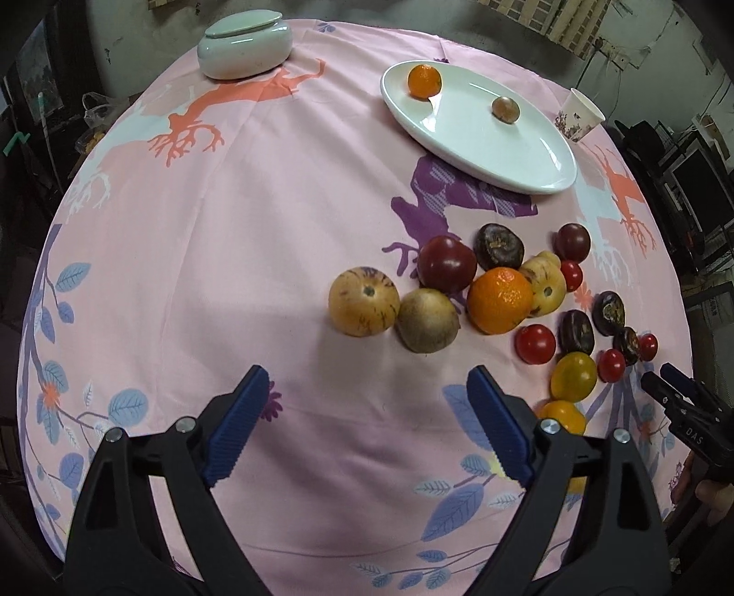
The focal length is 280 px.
Q: Estimate the real-world distance between the point at (x=277, y=380) and the point at (x=439, y=208). [mm] No need to be exact.
A: Roughly 183 mm.
Q: Estimate depth: the point at (x=352, y=329). [mm] No need to be exact.
A: Roughly 160 mm from the viewpoint.
Q: I'm wondering how far the point at (x=332, y=288) is from the point at (x=454, y=138). [mm] No need to be exact.
A: Straight line: 223 mm.
Q: From where this photo was taken, how far away is the point at (x=439, y=208), in mm? No need to be exact.
A: Maybe 228 mm.
Q: Find the depth of the point at (x=324, y=334). [mm] No need to be exact.
A: It's about 177 mm away.
